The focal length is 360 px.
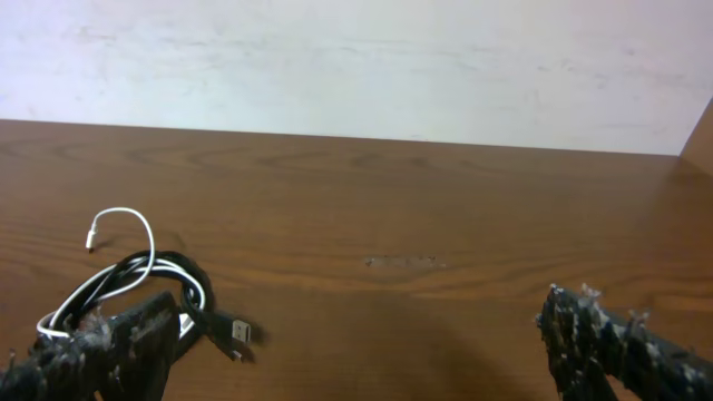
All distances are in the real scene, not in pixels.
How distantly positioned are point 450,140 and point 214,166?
0.374m

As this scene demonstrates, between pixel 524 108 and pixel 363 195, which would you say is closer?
pixel 363 195

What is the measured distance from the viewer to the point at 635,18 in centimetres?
51.0

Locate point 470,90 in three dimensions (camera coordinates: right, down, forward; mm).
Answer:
(183, -169, 563)

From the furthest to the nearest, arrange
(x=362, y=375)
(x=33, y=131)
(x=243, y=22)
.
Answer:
(x=33, y=131) > (x=243, y=22) > (x=362, y=375)

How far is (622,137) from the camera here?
59.8cm

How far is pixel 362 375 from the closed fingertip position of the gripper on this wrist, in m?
0.183

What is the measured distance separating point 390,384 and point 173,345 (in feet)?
0.643

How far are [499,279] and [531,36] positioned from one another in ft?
1.255

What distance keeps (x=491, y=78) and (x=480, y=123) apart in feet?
0.233

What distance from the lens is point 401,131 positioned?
59.8 cm

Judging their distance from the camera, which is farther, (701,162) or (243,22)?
(701,162)

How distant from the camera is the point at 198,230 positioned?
1.258 feet

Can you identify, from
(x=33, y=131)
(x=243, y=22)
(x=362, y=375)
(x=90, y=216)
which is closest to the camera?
(x=362, y=375)

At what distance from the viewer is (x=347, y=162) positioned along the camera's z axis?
53.0 centimetres

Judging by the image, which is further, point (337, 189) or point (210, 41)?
point (210, 41)

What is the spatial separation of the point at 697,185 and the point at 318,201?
55.0cm

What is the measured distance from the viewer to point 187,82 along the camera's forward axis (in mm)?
563

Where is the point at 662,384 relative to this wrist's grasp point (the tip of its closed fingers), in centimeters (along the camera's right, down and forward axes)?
(5.1, -0.4, -3.5)

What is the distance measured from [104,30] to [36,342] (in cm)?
46.2

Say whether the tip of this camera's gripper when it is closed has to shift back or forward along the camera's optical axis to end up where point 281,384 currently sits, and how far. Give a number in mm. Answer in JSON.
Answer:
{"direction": "forward", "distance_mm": 152}

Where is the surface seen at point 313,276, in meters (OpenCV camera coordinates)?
(-0.036, 0.072, 0.333)

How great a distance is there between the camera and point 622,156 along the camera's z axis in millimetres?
594

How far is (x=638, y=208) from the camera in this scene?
18.11 inches

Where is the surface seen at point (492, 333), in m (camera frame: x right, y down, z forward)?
(0.112, 0.108, 0.288)

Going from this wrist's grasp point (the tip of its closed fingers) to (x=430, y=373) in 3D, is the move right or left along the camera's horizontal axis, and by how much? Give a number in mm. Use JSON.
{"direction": "right", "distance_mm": 56}

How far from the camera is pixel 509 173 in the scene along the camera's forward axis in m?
0.522
